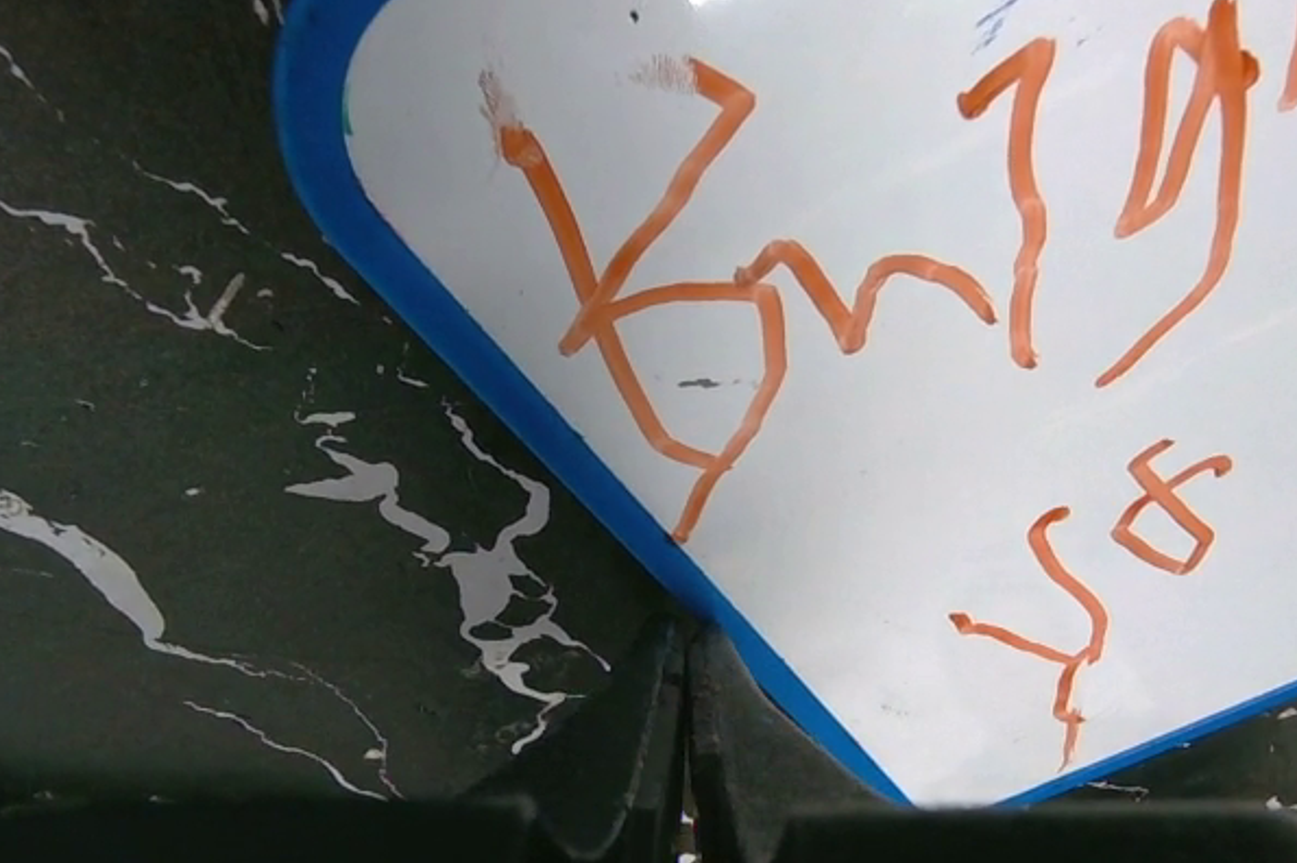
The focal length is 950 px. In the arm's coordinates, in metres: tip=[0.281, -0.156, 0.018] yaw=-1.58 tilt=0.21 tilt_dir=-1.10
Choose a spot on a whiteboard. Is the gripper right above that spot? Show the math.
Whiteboard: at (1206, 439)
Spot straight below the gripper: (681, 619)
Gap right in the image ≈ 0.080 m
Gap up in the image ≈ 0.028 m
Image right, in the arm's axes = (cos(yaw), sin(yaw)) = (cos(-1.58), sin(-1.58)) = (-0.009, -1.000)
Image up, in the arm's axes = (-sin(yaw), cos(yaw)) = (1.000, -0.009)
Move = gap right × image right + gap up × image up = 0.080 × (-0.009, -1.000) + 0.028 × (1.000, -0.009) = (0.027, -0.080) m
Target = tip + move = (0.281, -0.156) + (0.027, -0.080) = (0.308, -0.236) m
Distance to move = √(0.027² + (-0.080)²) = 0.084 m
Lined up (within 0.02 m)? 0.084 ≥ 0.02, so no
